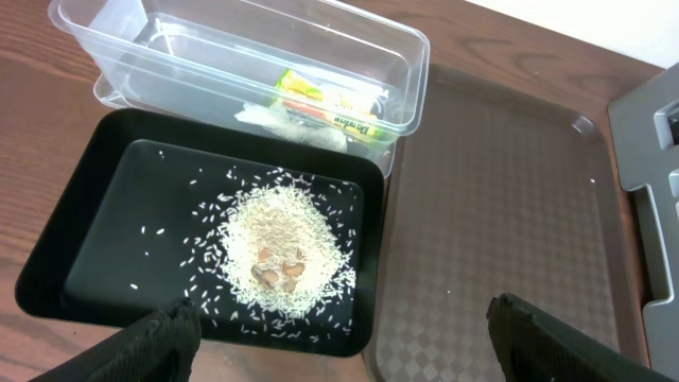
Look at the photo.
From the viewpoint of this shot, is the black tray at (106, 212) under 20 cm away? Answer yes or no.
No.
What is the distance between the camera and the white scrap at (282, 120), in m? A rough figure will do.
Approximately 0.34 m.
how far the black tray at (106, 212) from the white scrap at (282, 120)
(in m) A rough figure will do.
Approximately 0.18 m.
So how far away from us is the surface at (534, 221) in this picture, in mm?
Approximately 415 mm.
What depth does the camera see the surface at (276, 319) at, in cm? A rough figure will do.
Approximately 31 cm.
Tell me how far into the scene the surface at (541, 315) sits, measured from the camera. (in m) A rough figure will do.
Approximately 0.08 m.
